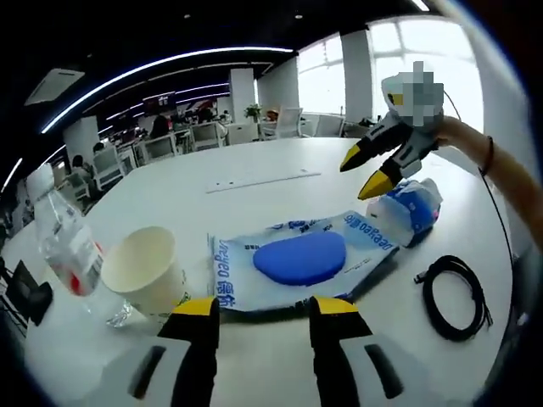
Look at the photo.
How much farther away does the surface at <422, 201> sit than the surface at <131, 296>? ~12.2 centimeters
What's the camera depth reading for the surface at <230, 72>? ~382.1 centimeters
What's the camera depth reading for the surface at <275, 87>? ~425.2 centimeters
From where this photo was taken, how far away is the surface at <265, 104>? ~501.1 centimeters
